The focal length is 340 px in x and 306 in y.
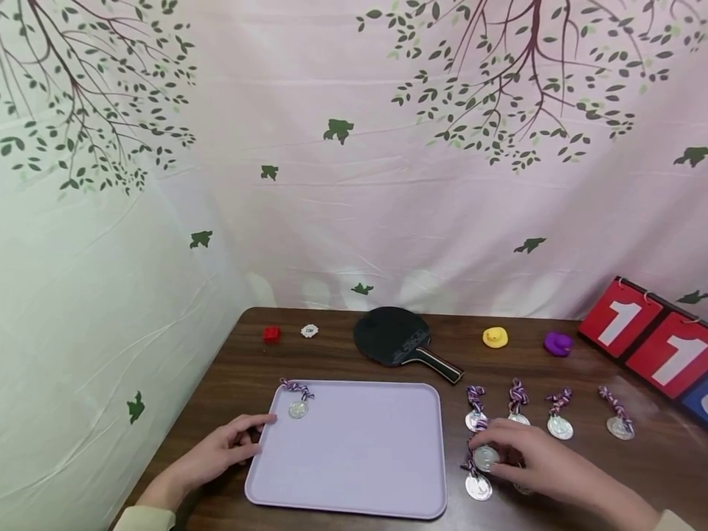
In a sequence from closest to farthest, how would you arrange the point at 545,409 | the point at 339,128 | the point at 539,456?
the point at 539,456 < the point at 339,128 < the point at 545,409

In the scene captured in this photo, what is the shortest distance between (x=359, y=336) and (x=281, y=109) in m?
0.507

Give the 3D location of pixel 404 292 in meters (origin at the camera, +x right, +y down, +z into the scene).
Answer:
(0.111, 0.065, 0.742)

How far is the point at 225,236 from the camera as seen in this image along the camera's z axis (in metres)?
0.710

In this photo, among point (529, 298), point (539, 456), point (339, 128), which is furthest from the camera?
point (529, 298)

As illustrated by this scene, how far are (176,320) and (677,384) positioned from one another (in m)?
0.863

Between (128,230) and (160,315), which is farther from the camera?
(160,315)

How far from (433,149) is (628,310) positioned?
45.5 centimetres

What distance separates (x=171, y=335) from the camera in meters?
0.644

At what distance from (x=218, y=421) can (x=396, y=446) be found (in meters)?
0.324

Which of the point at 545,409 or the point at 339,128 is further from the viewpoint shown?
the point at 545,409

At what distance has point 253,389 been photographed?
0.658 m

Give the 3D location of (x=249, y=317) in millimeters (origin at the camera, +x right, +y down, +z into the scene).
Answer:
(-259, 143, 855)

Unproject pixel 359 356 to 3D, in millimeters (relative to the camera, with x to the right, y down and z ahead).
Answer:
(12, 206, 693)

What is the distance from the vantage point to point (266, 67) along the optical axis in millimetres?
459

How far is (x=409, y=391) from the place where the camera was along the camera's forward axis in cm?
61.1

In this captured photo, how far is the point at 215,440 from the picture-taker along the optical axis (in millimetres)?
527

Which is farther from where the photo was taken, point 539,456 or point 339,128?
point 339,128

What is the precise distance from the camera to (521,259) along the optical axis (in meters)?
0.607

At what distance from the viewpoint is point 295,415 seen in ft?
2.002

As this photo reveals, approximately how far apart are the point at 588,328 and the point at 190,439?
76.5 cm

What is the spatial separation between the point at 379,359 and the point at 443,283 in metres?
0.210

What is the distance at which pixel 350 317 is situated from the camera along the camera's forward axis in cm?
79.6
